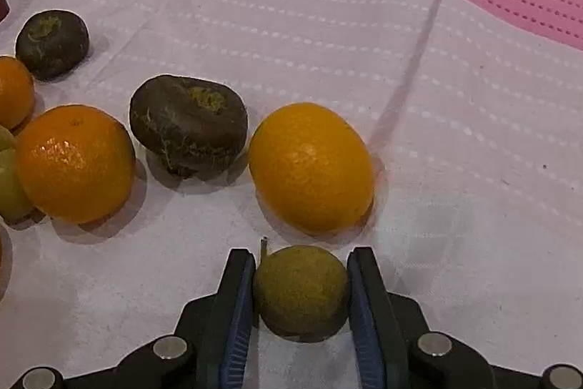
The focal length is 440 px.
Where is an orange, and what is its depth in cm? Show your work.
Position in the image: (309, 164)
Edge pixels: (287, 105), (334, 231)
Apparent size = √((334 - 287)² + (231 - 105)²) = 134 px
Real size ≈ 4.0 cm
Distance = focal length · real size / apparent size = 440 · 4.0 / 134 = 13.1 cm
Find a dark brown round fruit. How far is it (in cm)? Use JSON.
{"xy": [54, 38], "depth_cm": 18.1}
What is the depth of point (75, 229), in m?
0.139
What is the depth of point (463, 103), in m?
0.168
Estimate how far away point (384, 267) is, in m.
0.125
